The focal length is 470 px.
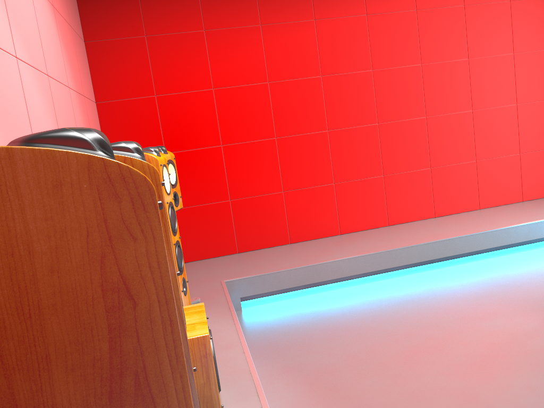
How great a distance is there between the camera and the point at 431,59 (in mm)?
4513

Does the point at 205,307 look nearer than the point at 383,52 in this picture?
Yes

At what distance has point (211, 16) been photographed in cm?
408

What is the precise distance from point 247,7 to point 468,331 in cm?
314

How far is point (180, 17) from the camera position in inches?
159

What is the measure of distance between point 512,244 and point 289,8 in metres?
2.90

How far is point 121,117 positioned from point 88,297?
385cm

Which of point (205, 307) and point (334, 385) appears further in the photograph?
point (205, 307)

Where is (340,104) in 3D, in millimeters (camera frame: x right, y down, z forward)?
(636, -922, 4386)

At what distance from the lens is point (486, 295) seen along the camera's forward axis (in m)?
3.23

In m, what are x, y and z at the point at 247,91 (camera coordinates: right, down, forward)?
(-0.22, -1.01, 4.21)

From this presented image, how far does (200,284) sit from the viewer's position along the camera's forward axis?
3546mm

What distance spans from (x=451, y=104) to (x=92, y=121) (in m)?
3.31

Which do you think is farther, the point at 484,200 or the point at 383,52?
the point at 484,200

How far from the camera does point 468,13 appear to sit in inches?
178

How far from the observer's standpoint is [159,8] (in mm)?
3988

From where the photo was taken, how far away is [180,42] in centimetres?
405

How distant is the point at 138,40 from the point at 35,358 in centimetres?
399

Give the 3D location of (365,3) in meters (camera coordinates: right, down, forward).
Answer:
(0.86, -1.84, 4.33)

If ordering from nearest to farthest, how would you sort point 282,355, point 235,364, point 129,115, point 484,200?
point 235,364 → point 282,355 → point 129,115 → point 484,200

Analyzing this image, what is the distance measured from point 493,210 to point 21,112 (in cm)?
424

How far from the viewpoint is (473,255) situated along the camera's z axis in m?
4.15

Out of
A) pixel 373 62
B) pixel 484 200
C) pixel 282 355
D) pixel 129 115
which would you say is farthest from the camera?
pixel 484 200
